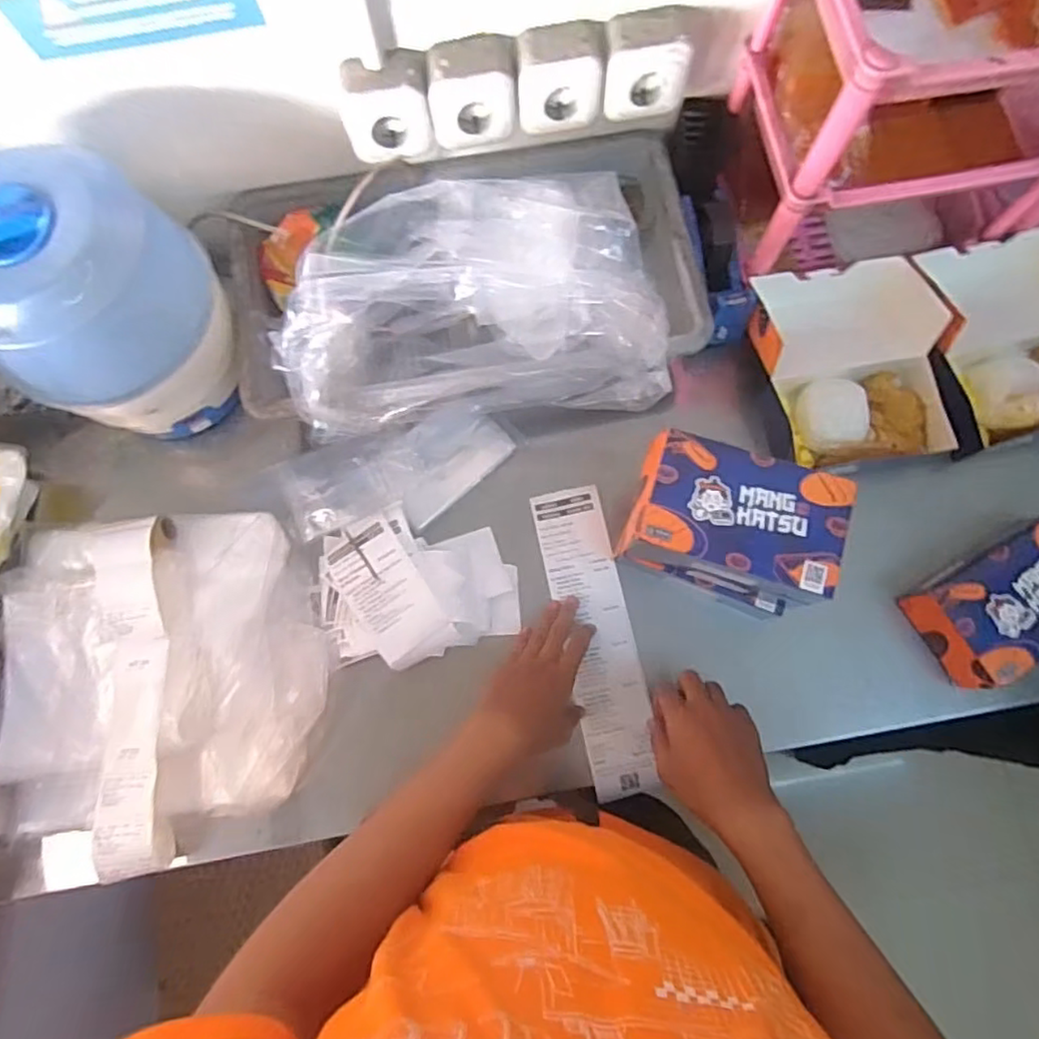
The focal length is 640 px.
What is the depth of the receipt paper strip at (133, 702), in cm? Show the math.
Edge pixels: (121, 522), (133, 876)
Real size ≈ 36.2 cm
Size in pixels = √((133 - 121)² + (876 - 522)²) = 354 px
Distance from the camera = focal length × real size / size in pixels = 640 × 36.2 / 354 = 65.4 cm
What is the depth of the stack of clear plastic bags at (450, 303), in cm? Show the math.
Edge pixels: (275, 345), (667, 310)
Real size ≈ 40.1 cm
Size in pixels = √((667 - 275)² + (345 - 310)²) = 394 px
Distance from the camera = focal length × real size / size in pixels = 640 × 40.1 / 394 = 65.1 cm
